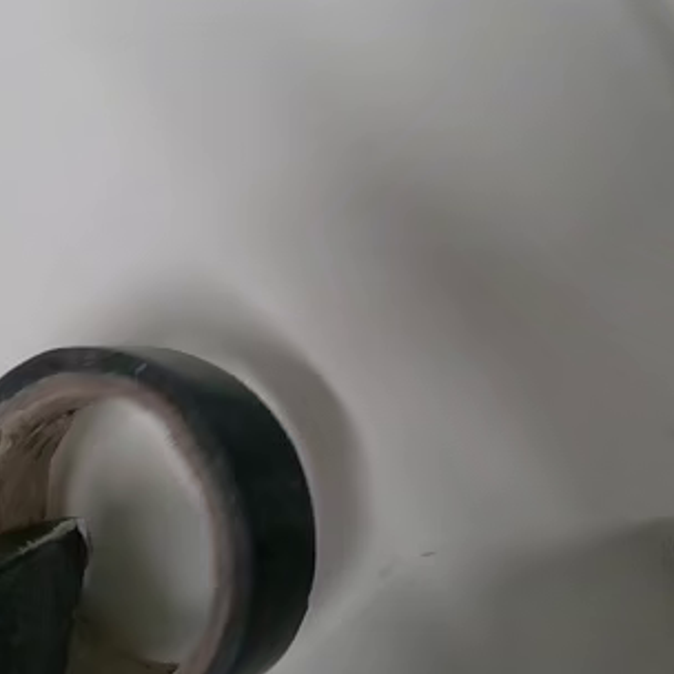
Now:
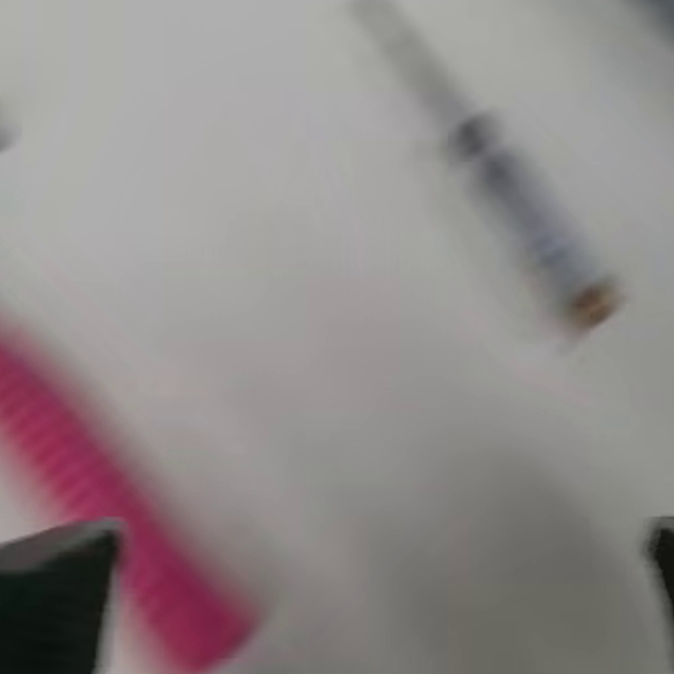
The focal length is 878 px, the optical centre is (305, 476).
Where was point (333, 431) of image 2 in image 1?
out of view
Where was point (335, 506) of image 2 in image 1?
out of view
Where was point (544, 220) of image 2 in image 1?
out of view
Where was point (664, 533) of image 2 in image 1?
on the gripper
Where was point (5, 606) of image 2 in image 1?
on the gripper
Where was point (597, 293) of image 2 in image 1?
out of view
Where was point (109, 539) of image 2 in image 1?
on the gripper
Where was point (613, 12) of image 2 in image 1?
out of view
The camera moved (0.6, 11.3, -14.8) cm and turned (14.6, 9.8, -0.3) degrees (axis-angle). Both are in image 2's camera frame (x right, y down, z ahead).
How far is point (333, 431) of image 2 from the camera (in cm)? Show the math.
Same point in image 1: out of view, so can't triangulate
Depth: about 22.1 cm
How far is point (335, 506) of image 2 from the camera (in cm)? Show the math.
Same point in image 1: out of view, so can't triangulate
Depth: about 21.5 cm
